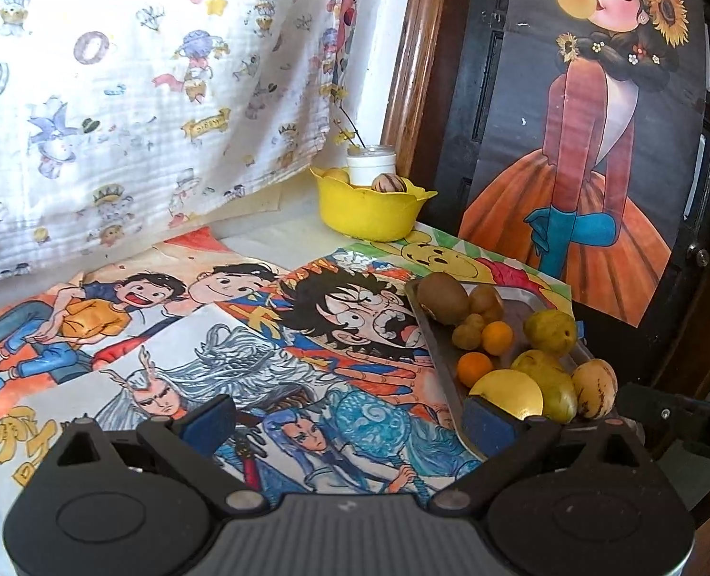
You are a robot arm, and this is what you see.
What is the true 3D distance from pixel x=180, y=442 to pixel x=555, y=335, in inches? 13.5 inches.
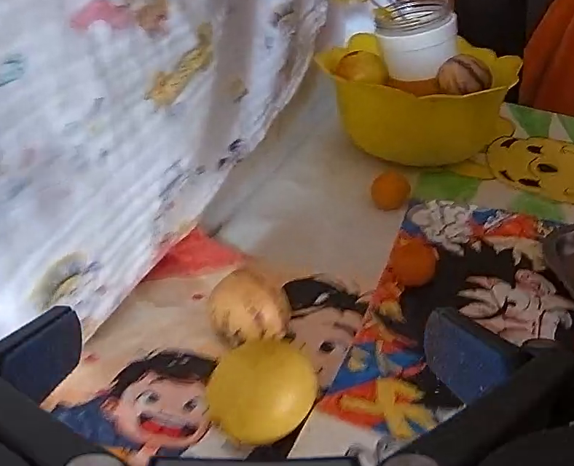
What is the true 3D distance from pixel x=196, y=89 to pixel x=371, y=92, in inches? 8.6 inches.
